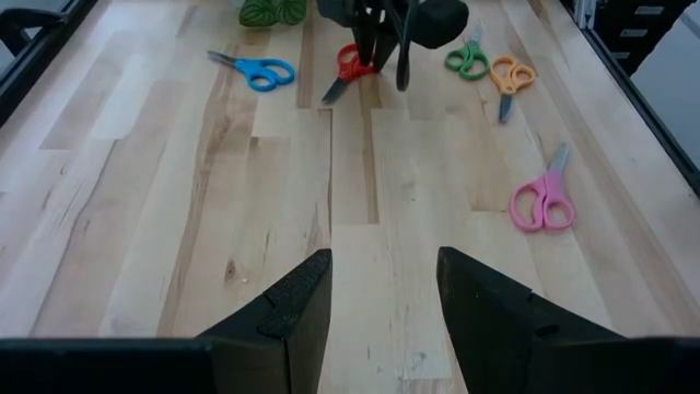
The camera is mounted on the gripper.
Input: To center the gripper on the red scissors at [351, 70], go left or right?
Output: Left.
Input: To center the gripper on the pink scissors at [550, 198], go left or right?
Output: Right.
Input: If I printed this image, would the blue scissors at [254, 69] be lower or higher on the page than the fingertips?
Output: Higher.
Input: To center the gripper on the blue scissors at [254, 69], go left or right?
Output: Left.
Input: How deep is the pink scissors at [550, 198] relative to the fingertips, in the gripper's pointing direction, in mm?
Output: 220 millimeters.
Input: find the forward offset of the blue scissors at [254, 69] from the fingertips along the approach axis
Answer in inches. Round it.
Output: 15 inches.
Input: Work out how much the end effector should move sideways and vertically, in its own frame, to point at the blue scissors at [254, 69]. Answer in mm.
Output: Left by 135 millimeters, up by 58 millimeters.
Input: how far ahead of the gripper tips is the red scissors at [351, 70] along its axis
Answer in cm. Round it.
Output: 37 centimeters.
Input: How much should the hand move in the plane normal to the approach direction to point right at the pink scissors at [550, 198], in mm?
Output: Right by 177 millimeters, down by 58 millimeters.
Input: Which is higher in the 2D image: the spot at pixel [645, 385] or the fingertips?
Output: The fingertips.
